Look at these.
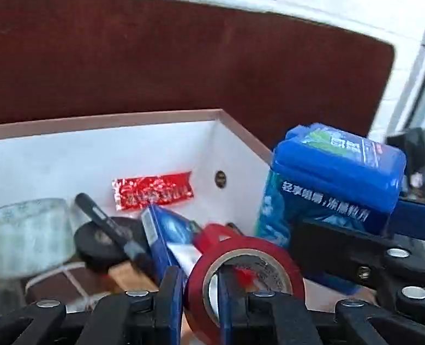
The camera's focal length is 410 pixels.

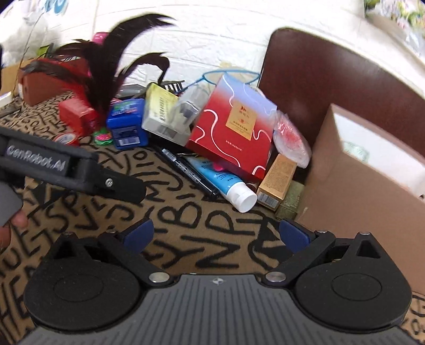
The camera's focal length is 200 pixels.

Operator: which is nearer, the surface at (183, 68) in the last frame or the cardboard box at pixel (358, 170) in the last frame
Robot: the cardboard box at pixel (358, 170) in the last frame
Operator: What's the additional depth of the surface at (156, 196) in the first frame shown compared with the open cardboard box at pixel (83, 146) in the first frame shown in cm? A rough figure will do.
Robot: 8 centimetres
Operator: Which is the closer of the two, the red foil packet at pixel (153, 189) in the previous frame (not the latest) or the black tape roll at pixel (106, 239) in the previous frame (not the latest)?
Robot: the black tape roll
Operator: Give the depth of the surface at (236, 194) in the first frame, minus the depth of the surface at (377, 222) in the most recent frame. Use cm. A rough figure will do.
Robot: 32 centimetres
